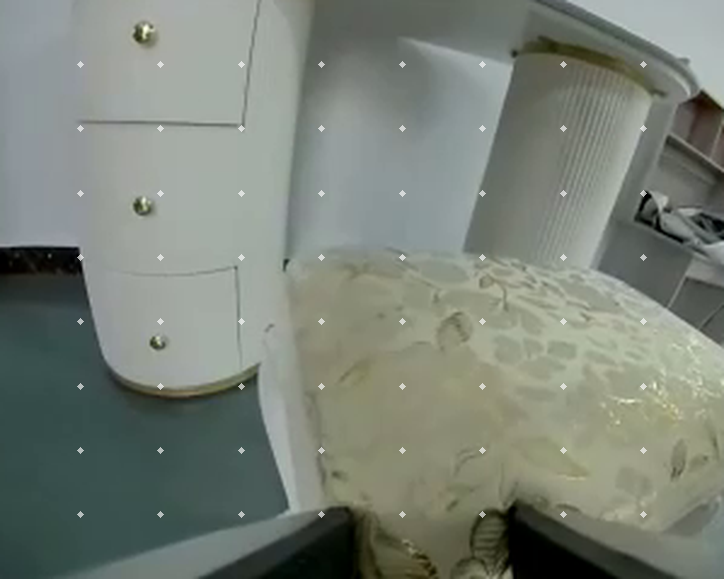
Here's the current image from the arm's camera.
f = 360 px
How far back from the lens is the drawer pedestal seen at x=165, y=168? Roughly 19.1 in
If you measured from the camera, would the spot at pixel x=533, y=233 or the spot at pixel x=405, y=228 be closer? The spot at pixel x=533, y=233
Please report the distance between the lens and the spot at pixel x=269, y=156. Roughly 22.8 in
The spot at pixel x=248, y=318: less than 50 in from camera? Yes
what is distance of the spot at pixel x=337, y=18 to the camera Roughly 31.7 in
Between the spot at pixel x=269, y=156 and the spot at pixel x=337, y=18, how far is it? Roughly 20.0 in
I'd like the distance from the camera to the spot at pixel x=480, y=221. Roughly 28.6 in
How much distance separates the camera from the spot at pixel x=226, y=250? Roughly 23.1 in
